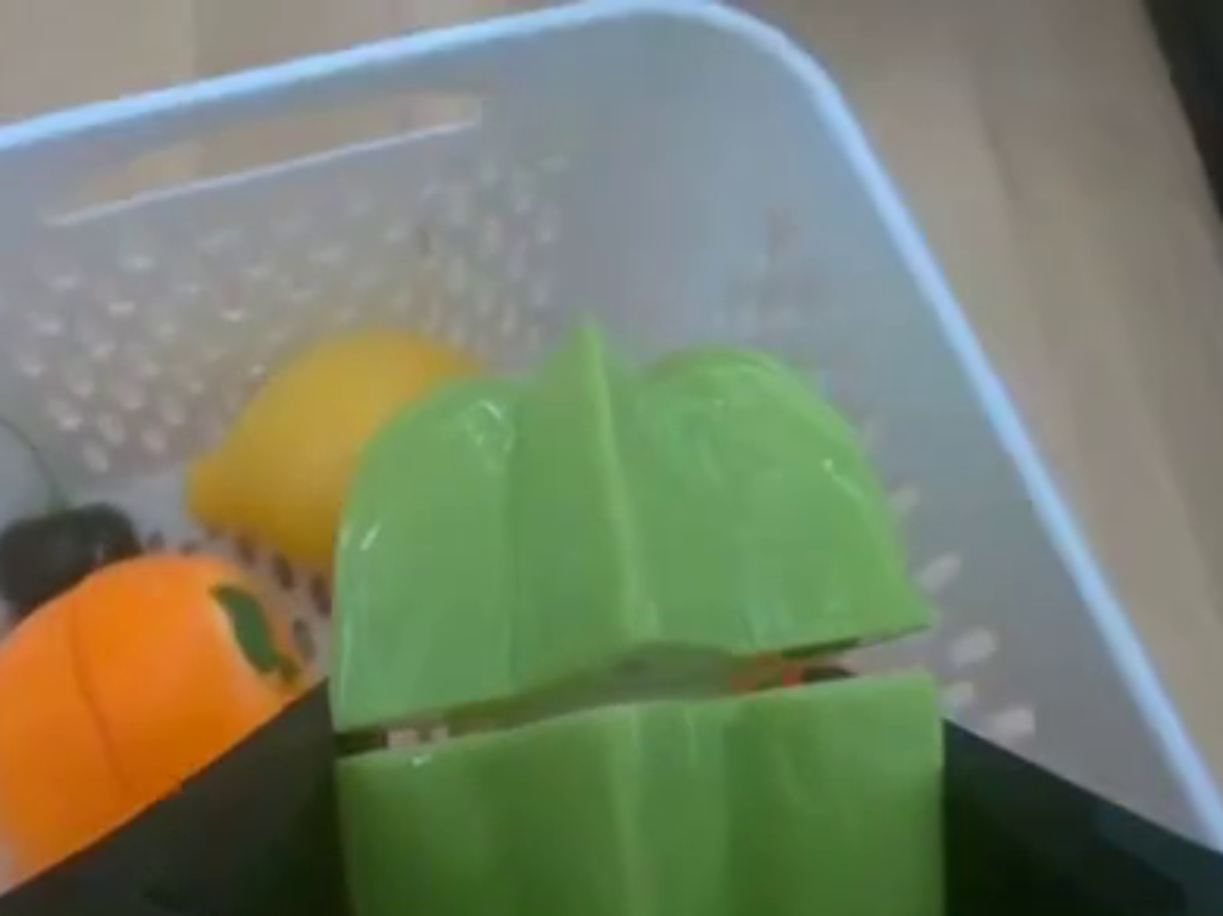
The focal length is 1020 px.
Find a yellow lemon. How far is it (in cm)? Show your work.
Pixel: (270, 483)
Opposite edges: (247, 537), (395, 331)
Apparent size = √((395 - 247)² + (537 - 331)²) = 254 px
Physical size ≈ 4.2 cm
Depth = focal length × physical size / apparent size = 1020 × 4.2 / 254 = 16.9 cm
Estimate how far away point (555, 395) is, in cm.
8.6
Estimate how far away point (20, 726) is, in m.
0.141
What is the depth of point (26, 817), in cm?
14.0
